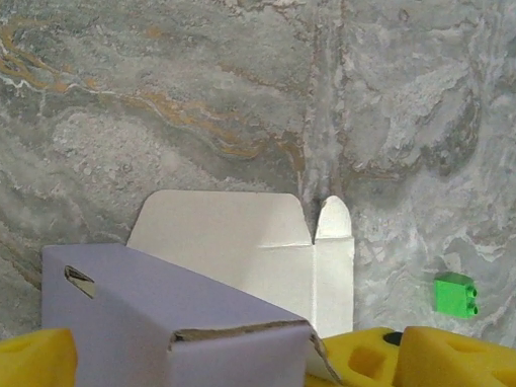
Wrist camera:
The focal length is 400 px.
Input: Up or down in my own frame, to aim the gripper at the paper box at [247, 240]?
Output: down
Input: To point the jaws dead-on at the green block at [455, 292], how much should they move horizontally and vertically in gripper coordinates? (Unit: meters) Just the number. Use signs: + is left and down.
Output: -0.199, 0.156
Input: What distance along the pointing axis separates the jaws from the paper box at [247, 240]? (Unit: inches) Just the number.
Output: 6.2
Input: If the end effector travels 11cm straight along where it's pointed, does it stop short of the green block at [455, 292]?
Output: yes
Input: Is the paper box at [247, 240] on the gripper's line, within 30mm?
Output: no
